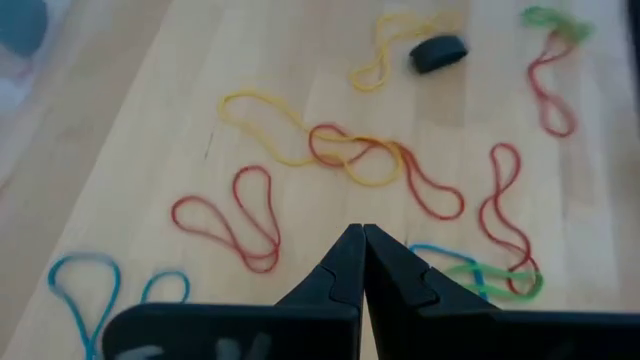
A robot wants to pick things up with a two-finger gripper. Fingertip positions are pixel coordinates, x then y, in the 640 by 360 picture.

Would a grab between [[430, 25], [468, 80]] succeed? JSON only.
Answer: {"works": true}

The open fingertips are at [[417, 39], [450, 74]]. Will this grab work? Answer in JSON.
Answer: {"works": true}

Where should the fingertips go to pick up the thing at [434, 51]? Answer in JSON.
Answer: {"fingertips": [[423, 38], [448, 75]]}

